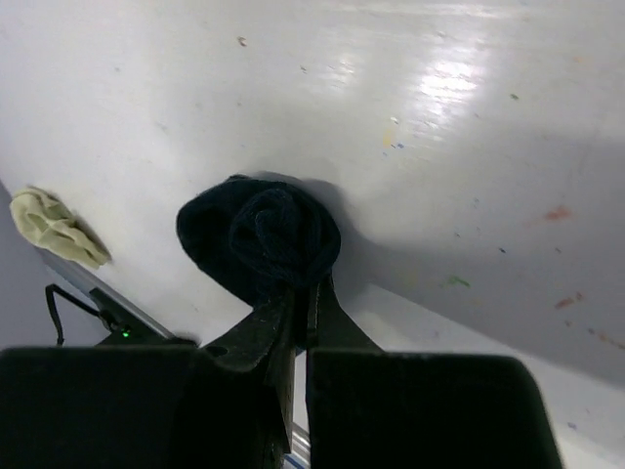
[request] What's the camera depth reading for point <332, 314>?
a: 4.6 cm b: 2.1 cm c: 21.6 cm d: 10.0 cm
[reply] d
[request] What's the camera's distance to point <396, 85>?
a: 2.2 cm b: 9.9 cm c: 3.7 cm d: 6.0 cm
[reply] b
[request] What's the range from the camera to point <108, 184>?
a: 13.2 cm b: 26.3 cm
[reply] b
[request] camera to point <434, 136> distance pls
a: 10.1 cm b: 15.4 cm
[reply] a
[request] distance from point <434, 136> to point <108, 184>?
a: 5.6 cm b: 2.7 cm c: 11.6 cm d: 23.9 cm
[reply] d
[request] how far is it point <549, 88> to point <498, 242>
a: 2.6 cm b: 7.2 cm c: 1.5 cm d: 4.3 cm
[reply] d
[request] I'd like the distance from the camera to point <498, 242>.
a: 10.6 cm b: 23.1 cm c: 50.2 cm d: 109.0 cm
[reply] a
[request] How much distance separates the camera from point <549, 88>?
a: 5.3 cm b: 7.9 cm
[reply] b
